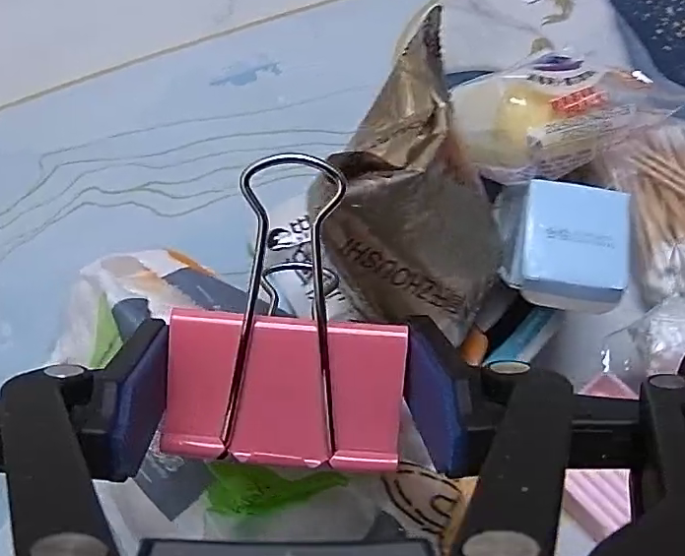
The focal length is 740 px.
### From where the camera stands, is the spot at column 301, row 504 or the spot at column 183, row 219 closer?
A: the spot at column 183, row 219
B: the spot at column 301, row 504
B

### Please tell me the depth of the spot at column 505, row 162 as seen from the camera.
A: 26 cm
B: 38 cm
A

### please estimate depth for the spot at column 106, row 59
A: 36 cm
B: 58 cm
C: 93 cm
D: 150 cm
A

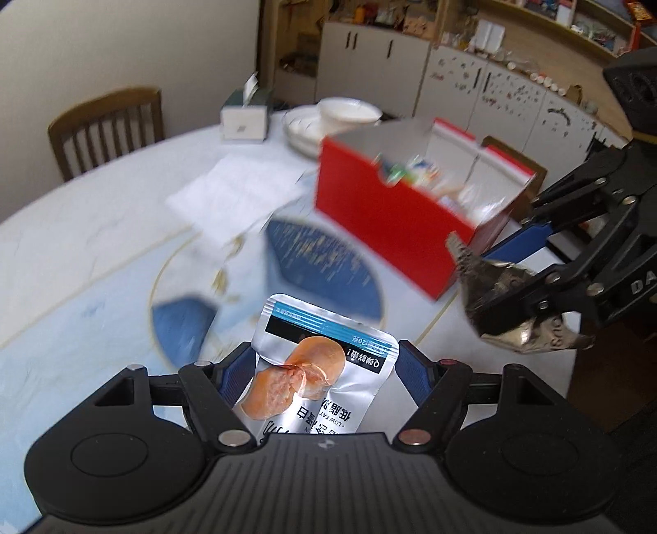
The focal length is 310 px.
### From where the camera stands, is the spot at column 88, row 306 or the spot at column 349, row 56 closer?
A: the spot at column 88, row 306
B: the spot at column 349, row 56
A

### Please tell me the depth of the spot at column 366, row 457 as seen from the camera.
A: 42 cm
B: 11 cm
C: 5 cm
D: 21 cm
C

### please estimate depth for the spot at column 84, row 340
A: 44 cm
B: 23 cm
B

